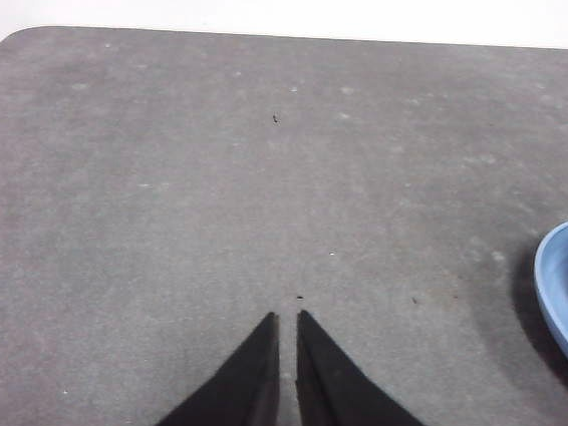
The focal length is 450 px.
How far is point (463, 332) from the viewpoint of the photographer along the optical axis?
0.27 m

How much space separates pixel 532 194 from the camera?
0.39 metres

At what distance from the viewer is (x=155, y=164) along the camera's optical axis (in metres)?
0.39

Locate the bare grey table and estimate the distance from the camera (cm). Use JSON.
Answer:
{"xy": [211, 175], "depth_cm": 38.6}

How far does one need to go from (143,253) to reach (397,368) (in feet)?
0.58

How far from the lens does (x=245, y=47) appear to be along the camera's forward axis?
65.4 cm

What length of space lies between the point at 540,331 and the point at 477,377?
6.0cm

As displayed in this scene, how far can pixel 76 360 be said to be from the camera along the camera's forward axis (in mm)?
239

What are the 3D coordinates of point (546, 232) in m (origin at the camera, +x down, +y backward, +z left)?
(0.015, -0.353, -0.204)

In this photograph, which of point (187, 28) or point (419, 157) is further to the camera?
point (187, 28)

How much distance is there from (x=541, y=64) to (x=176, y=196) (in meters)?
0.60

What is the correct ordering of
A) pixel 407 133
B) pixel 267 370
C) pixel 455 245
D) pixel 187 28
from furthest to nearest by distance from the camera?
pixel 187 28, pixel 407 133, pixel 455 245, pixel 267 370

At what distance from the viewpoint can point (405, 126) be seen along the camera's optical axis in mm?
485

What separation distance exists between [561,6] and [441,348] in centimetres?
69.7

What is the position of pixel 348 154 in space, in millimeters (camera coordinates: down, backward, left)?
(-55, -430, -61)

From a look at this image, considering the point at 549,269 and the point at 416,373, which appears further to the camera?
the point at 549,269

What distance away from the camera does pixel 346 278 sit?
299 mm

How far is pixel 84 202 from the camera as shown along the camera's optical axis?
34.7cm
